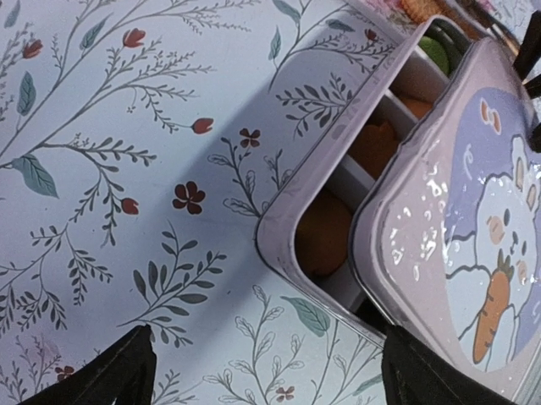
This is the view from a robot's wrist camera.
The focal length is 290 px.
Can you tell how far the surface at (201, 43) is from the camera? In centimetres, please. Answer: 15.1 centimetres
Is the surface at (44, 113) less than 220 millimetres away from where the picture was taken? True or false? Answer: true
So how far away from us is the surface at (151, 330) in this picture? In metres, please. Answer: 0.131 metres
